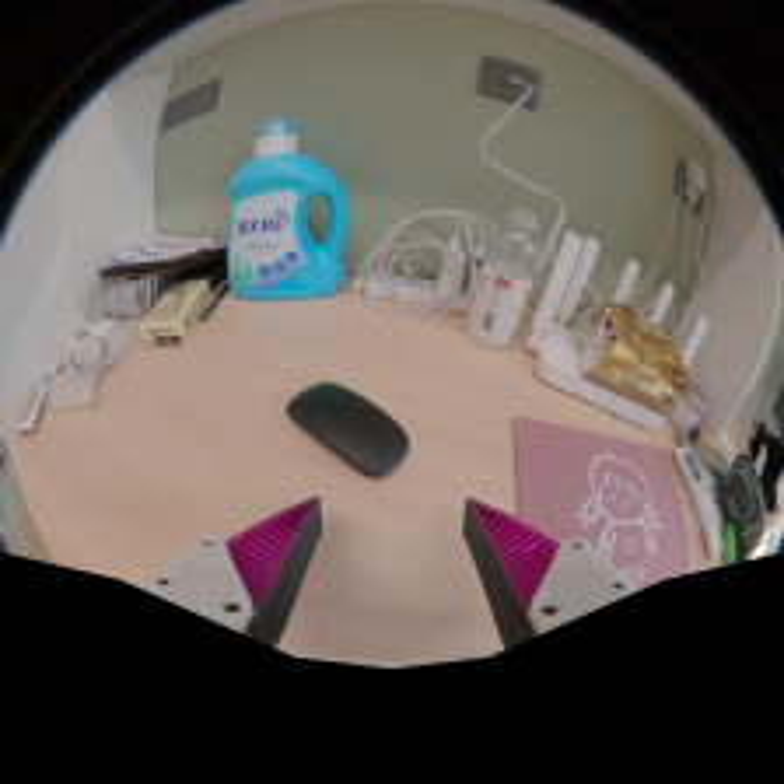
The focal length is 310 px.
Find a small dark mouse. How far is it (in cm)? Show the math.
Location: (337, 418)
Edges: (332, 449), (366, 404)
Size in pixels = √((366 − 332)² + (449 − 404)²) = 56 px
True size ≈ 4.9 cm
Depth = focal length × true size ÷ size in pixels = 310 × 4.9 ÷ 56 = 27.1 cm
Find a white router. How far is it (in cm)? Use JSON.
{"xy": [551, 337], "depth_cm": 37.4}
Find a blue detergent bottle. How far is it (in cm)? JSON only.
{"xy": [274, 250], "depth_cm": 36.5}
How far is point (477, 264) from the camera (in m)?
0.391
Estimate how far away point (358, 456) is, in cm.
23.4
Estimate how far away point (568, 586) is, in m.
0.069
